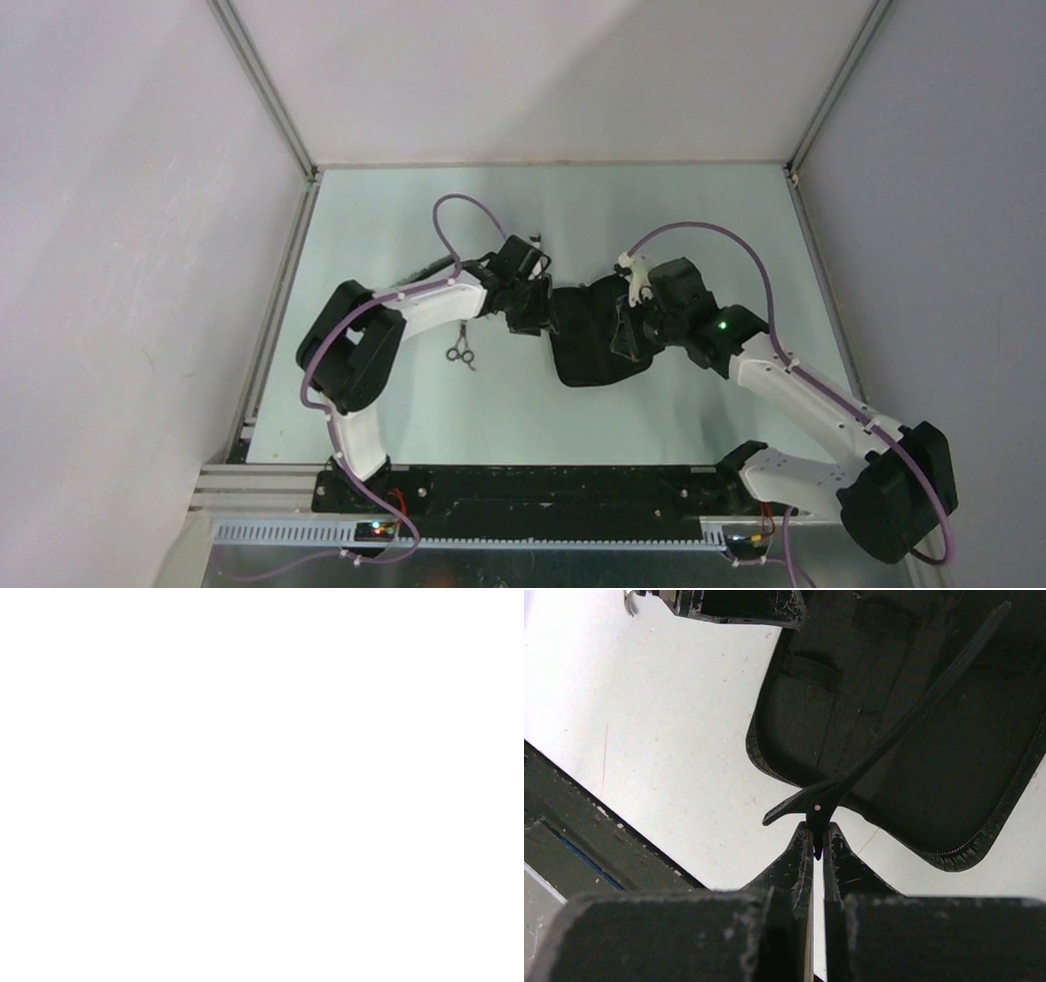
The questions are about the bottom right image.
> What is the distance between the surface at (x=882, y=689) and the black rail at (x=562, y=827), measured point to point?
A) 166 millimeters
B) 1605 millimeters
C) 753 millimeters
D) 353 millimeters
D
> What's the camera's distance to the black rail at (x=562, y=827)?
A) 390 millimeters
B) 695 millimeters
A
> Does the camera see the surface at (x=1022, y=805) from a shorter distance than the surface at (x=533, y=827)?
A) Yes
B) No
A
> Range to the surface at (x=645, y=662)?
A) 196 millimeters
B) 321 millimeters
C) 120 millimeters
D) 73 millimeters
B
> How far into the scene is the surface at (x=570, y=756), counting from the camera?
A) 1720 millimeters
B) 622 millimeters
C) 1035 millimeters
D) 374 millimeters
D
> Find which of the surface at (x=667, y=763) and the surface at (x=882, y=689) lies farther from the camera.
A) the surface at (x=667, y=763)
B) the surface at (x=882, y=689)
A
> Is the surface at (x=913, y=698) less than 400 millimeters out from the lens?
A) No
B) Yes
B
